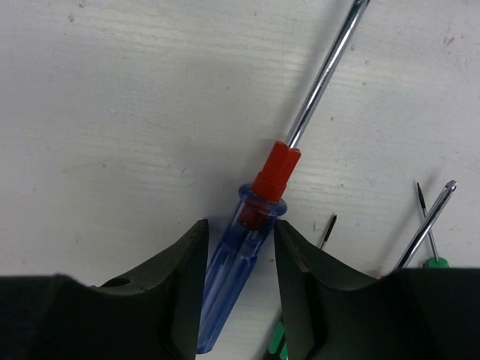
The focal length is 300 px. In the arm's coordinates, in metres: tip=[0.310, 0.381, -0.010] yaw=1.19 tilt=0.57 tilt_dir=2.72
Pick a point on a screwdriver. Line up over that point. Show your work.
Screwdriver: pixel (260, 205)
Going straight down, the gripper lands at: (239, 228)
Gap right in the image ≈ 0.009 m
Gap up in the image ≈ 0.014 m
Image right, in the arm's axes = (cos(yaw), sin(yaw)) = (cos(1.19), sin(1.19)) = (0.372, 0.928)
Image up, in the arm's axes = (-sin(yaw), cos(yaw)) = (-0.928, 0.372)
Move = gap right × image right + gap up × image up = 0.009 × (0.372, 0.928) + 0.014 × (-0.928, 0.372) = (-0.010, 0.014) m
New position = tip + move = (0.310, 0.381) + (-0.010, 0.014) = (0.300, 0.395) m
Distance to move = √((-0.010)² + 0.014²) = 0.017 m
Lined up already (within 0.02 m)? 0.017 < 0.02, so yes
